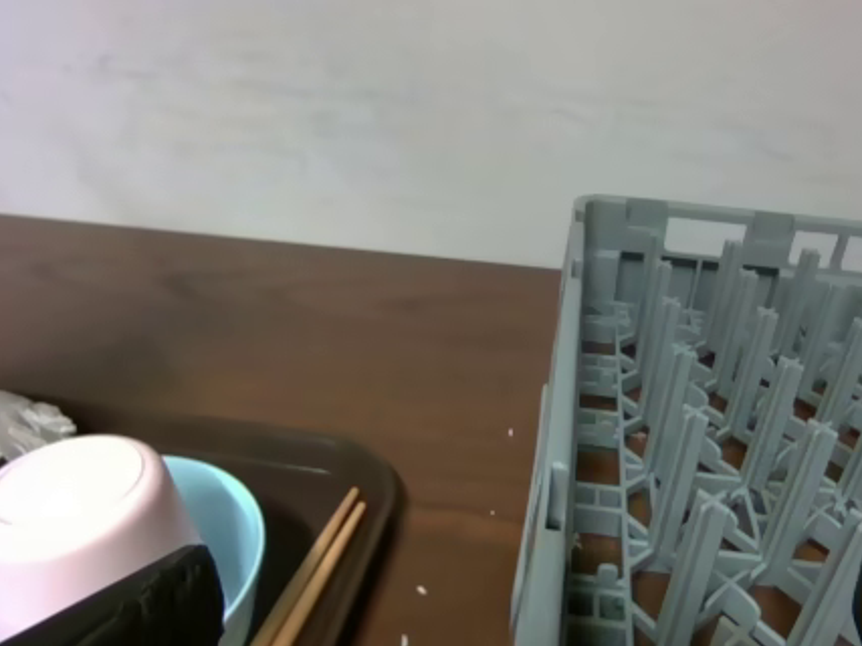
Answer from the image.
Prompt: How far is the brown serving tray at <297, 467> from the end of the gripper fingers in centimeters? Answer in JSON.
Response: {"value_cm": 29.4}

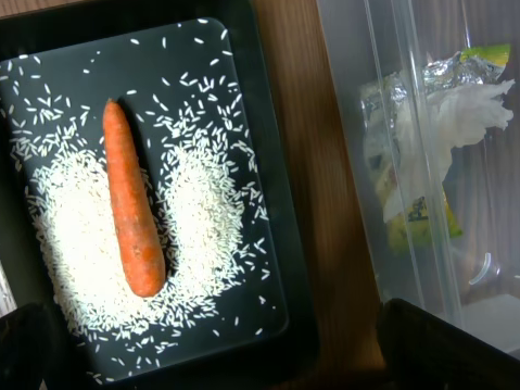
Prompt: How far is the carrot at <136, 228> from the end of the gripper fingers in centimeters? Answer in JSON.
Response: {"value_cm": 15.4}

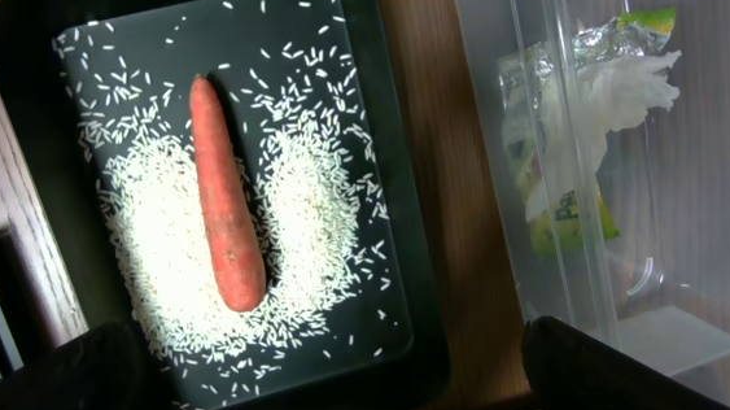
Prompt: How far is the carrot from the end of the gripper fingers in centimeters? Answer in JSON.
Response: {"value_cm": 15.4}

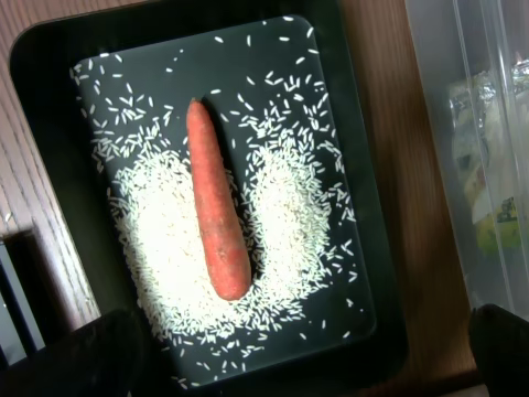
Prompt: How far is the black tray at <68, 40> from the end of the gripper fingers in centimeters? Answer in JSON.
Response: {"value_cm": 22.2}

